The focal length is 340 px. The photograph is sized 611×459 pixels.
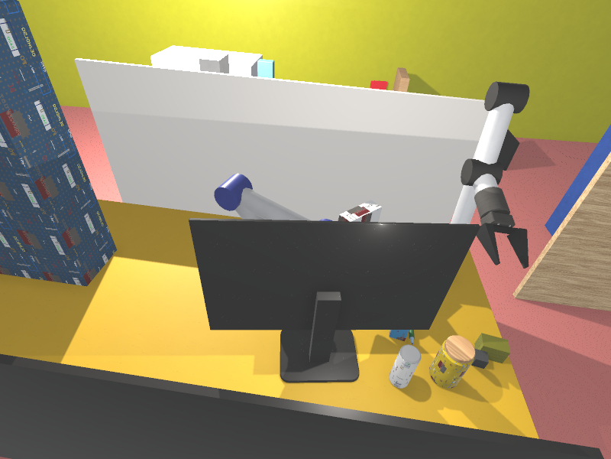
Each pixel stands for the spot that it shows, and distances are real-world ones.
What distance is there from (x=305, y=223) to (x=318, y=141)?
90.9cm

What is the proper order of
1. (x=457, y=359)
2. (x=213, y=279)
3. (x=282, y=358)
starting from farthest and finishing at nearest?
(x=282, y=358) → (x=457, y=359) → (x=213, y=279)

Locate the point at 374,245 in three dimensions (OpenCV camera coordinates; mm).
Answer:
(146, 35, 716)

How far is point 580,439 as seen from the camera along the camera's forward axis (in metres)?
1.442

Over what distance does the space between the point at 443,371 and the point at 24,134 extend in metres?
1.207

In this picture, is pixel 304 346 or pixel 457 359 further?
pixel 304 346

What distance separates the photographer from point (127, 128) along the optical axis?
1574 mm

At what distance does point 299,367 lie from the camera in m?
0.937

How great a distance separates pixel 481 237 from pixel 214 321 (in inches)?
27.34

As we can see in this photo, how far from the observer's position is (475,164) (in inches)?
35.90

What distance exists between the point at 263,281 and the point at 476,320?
29.88 inches

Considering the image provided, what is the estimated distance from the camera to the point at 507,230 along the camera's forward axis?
85.5cm

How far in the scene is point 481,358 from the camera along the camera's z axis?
96.6 cm

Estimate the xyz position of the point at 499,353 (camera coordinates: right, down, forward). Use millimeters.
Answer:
(556, 353, 972)

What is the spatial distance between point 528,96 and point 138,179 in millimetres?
1680

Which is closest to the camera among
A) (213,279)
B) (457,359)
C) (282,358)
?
(213,279)

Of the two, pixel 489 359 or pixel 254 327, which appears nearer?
pixel 254 327

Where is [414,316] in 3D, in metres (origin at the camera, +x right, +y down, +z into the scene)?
(0.282, 0.225, 0.881)

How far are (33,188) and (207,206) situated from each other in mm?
940

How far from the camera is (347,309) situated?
850 mm

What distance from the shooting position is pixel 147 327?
40.01 inches

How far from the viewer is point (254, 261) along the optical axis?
0.729 metres
